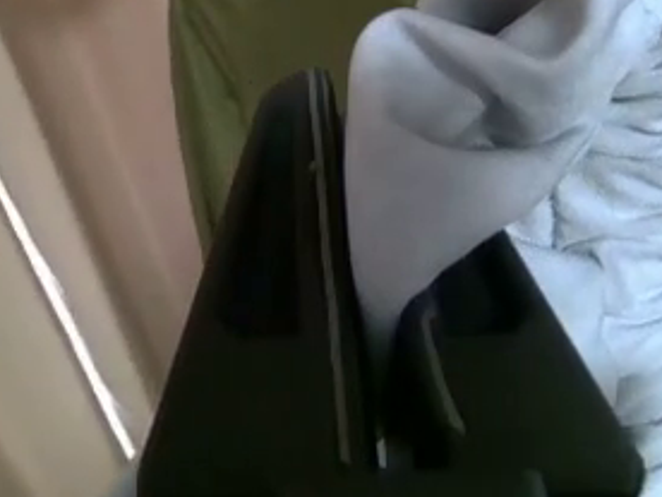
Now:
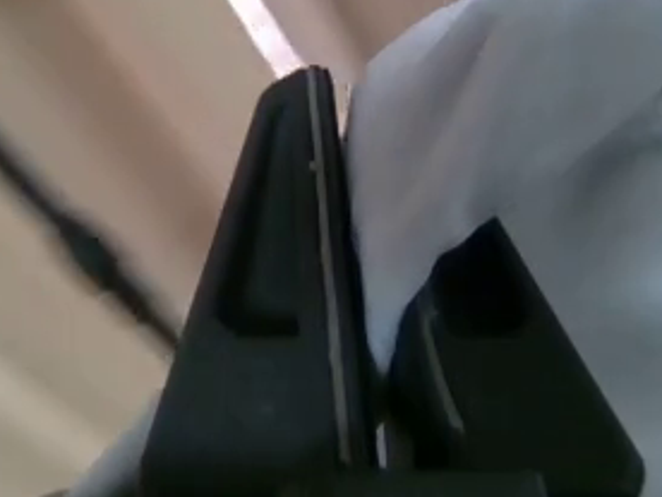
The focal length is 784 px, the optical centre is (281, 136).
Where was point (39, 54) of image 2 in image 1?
out of view
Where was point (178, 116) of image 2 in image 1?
out of view
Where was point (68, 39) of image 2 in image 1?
out of view
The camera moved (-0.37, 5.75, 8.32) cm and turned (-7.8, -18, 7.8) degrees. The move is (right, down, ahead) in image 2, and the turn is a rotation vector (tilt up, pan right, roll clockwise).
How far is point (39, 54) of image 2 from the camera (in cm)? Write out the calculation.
Same point in image 1: out of view, so can't triangulate
Estimated depth ≈ 63.8 cm
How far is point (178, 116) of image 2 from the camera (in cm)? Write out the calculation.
Same point in image 1: out of view, so can't triangulate
Estimated depth ≈ 71.5 cm
